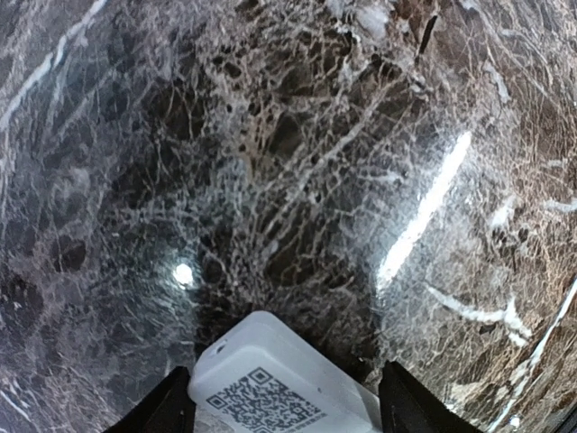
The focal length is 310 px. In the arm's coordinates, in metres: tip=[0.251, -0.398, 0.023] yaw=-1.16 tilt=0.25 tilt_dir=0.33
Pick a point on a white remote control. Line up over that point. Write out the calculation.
White remote control: pixel (259, 379)
Spot straight below the gripper: (288, 381)
Gap right in the image ≈ -0.009 m
Gap up in the image ≈ 0.010 m
Image right, in the arm's axes = (cos(yaw), sin(yaw)) = (cos(-1.16), sin(-1.16)) = (0.399, -0.917)
Image up, in the arm's axes = (-sin(yaw), cos(yaw)) = (0.917, 0.399)
Move = gap right × image right + gap up × image up = -0.009 × (0.399, -0.917) + 0.010 × (0.917, 0.399) = (0.006, 0.012) m
New position = tip + move = (0.251, -0.398) + (0.006, 0.012) = (0.257, -0.386) m
Distance to move = √(0.006² + 0.012²) = 0.013 m
Lined up before moving (within 0.02 m)? 0.013 < 0.02, so yes
